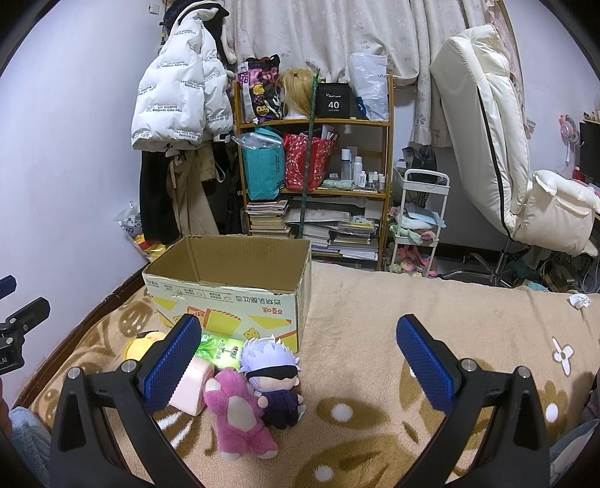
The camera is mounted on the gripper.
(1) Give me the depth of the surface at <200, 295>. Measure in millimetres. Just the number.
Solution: 284
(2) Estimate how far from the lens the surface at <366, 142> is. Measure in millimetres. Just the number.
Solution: 1091
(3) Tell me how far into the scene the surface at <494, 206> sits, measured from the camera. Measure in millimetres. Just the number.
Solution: 559
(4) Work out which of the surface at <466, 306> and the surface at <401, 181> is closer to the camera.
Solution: surface at <466, 306>
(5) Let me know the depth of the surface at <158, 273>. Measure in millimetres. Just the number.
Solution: 334
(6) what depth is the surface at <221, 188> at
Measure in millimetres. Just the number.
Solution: 1162
